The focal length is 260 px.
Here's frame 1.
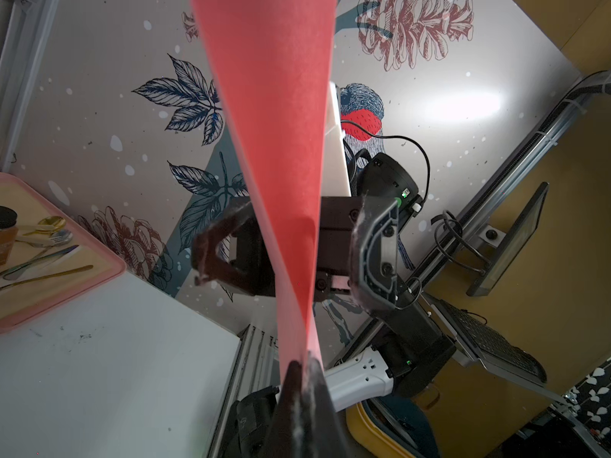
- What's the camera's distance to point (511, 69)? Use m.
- The depth is 0.548 m.
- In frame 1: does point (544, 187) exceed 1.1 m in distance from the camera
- no
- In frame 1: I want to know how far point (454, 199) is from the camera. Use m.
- The camera is 0.639 m from point (454, 199).
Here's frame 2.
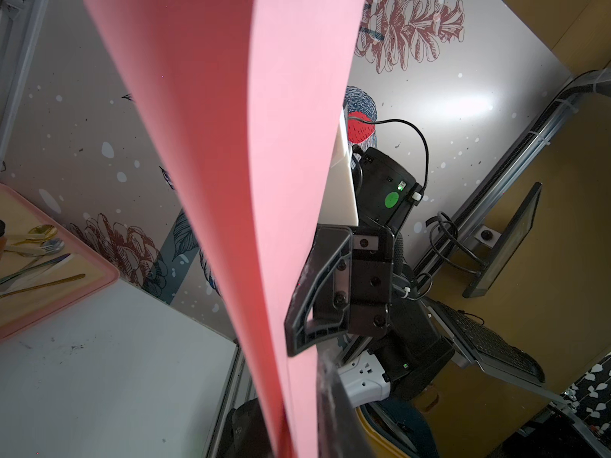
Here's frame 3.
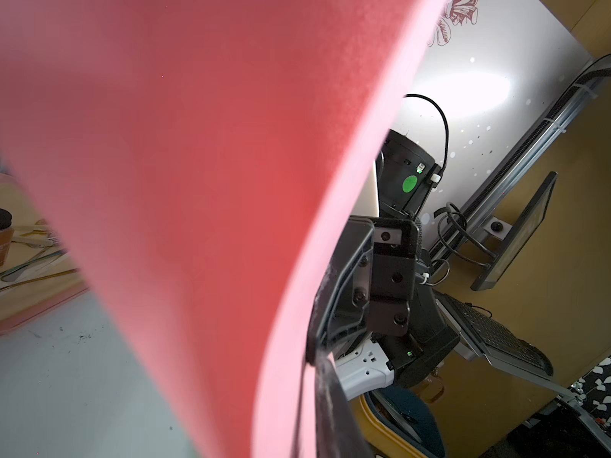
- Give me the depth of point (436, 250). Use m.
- Estimated at 0.645 m.
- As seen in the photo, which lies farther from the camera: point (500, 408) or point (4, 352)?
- I think point (500, 408).
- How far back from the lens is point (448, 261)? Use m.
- About 0.663 m.
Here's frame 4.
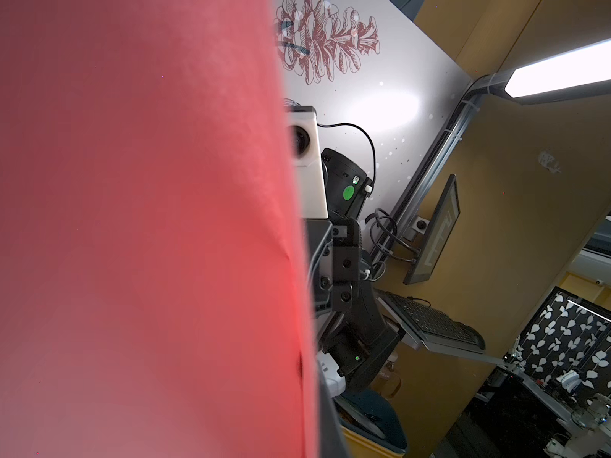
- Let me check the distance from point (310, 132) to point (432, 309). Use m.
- It's about 0.740 m.
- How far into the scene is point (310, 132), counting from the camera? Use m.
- Maybe 0.174 m.
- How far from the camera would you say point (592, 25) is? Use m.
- It's about 0.721 m away.
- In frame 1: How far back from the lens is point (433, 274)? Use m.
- Roughly 0.661 m.
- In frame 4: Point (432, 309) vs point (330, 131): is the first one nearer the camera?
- no
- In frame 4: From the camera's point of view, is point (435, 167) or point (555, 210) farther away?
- That would be point (555, 210).
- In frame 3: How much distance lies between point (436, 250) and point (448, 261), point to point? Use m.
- Around 0.050 m.
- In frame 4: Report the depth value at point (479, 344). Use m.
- Roughly 0.744 m.
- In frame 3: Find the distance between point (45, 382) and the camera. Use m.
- Maybe 0.386 m.
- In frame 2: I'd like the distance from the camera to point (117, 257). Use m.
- I'd say 0.673 m.
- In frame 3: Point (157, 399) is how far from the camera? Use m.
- Its depth is about 0.458 m.
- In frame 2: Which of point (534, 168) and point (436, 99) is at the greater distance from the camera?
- It would be point (534, 168).
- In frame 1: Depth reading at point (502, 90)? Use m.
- Close to 0.561 m.
